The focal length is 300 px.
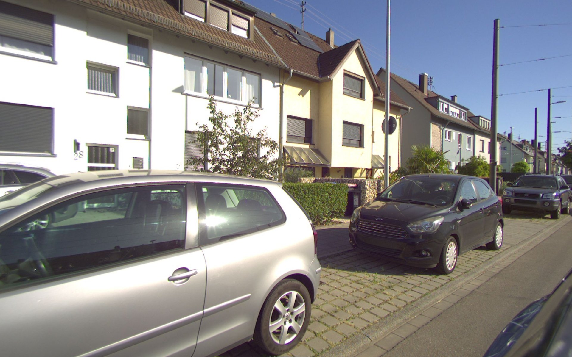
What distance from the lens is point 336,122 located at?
622 inches

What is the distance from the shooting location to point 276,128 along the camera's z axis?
47.3ft

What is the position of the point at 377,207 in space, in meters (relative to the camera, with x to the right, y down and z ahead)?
(1.64, 0.54, 5.12)

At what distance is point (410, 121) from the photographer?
27.5 m

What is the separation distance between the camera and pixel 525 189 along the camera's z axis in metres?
11.5

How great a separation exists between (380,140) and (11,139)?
18850mm

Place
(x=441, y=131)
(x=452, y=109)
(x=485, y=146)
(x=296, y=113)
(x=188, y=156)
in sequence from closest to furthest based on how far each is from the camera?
1. (x=188, y=156)
2. (x=296, y=113)
3. (x=441, y=131)
4. (x=452, y=109)
5. (x=485, y=146)

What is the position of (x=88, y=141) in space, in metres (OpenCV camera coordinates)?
(-6.31, -1.07, 9.63)

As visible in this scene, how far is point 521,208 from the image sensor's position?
1180 cm

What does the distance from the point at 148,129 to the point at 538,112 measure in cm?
5131

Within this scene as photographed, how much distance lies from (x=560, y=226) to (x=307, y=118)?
11.0 m

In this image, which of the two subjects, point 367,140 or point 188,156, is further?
point 367,140

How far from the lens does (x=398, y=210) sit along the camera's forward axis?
478 cm

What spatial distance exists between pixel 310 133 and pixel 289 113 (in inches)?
75.6

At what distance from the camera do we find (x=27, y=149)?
864 cm

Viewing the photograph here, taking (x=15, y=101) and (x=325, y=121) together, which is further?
(x=325, y=121)

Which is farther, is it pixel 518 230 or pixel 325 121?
pixel 325 121

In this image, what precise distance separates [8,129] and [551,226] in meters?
16.3

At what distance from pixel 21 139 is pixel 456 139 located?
32903mm

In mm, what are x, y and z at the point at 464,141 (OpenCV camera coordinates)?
(19235, -3408, 31301)

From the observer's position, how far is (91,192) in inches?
66.7

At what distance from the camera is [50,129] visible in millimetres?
8941

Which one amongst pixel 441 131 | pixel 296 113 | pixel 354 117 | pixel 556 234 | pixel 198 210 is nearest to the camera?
pixel 198 210
